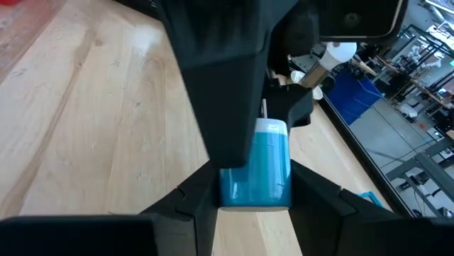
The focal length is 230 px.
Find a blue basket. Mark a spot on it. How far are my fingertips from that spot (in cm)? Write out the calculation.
Where the fingertips would meet: at (250, 168), depth ≈ 10.9 cm
Blue basket: at (353, 95), depth ≈ 277.8 cm
Ahead = object depth − fingertip depth = 277.8 − 10.9 = 266.9 cm
Right of the fingertips ≈ 151.6 cm
Down from the fingertips ≈ -43.1 cm
Distance = √(ahead² + right² + down²) = √(266.9² + 151.6² + (-43.1)²) = 310.0 cm
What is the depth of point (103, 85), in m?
0.25
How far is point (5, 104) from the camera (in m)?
0.18
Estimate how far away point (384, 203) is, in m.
0.40
